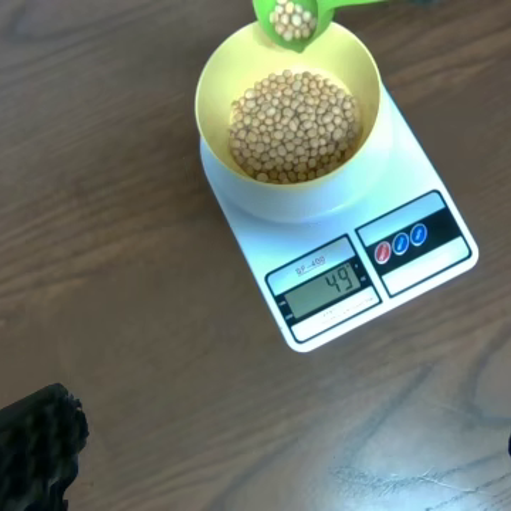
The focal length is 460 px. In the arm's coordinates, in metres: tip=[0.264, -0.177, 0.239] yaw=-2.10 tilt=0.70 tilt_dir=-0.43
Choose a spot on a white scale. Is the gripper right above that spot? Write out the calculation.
White scale: pixel (341, 267)
Spot straight below the gripper: (325, 382)
Error right in the picture: about 0.012 m
Error up in the picture: about 0.080 m
Picture right, in the arm's axes = (cos(yaw), sin(yaw)) = (cos(-2.10), sin(-2.10)) = (-0.505, -0.863)
Picture up, in the arm's axes = (-sin(yaw), cos(yaw)) = (0.863, -0.505)
Move = error right * picture right + error up * picture up = 0.012 * (-0.505, -0.863) + 0.080 * (0.863, -0.505) = (0.063, -0.051) m
Goal = tip + move = (0.264, -0.177) + (0.063, -0.051) = (0.327, -0.228) m
Length of the move = sqrt(0.063^2 + (-0.051)^2) = 0.081 m
Lined up (within 0.02 m)? 0.081 >= 0.02, so no
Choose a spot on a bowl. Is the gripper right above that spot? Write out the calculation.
Bowl: pixel (249, 57)
Spot straight below the gripper: (325, 382)
Error right in the picture: about -0.051 m
Error up in the picture: about 0.217 m
Picture right, in the arm's axes = (cos(yaw), sin(yaw)) = (cos(-2.10), sin(-2.10)) = (-0.505, -0.863)
Picture up, in the arm's axes = (-sin(yaw), cos(yaw)) = (0.863, -0.505)
Move = error right * picture right + error up * picture up = -0.051 * (-0.505, -0.863) + 0.217 * (0.863, -0.505) = (0.213, -0.066) m
Goal = tip + move = (0.264, -0.177) + (0.213, -0.066) = (0.477, -0.243) m
Length of the move = sqrt(0.213^2 + (-0.066)^2) = 0.223 m
Lined up (within 0.02 m)? 0.223 >= 0.02, so no
